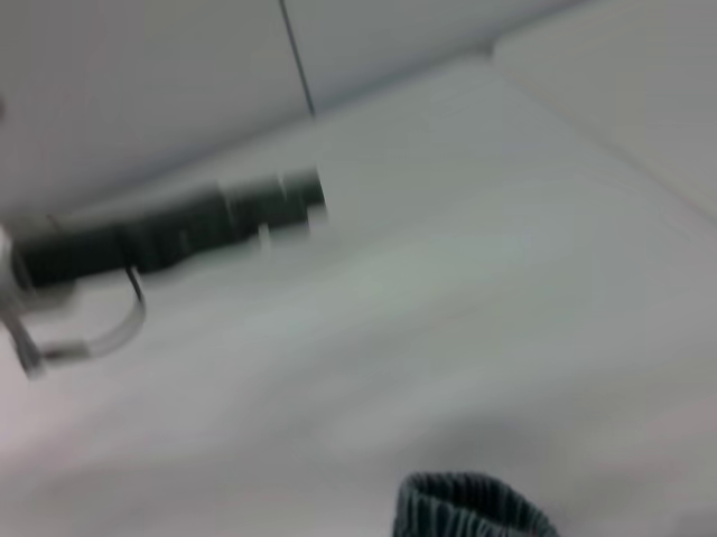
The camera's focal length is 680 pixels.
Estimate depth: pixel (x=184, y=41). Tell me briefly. Roughly 62.1 centimetres.
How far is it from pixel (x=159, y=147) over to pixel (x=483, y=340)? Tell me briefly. approx 40.1 centimetres
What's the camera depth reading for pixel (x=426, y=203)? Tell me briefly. Close to 54.1 centimetres.
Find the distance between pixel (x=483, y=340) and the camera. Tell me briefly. Roughly 43.8 centimetres from the viewpoint.
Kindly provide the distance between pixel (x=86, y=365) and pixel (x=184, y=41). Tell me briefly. That's roughly 30.7 centimetres.
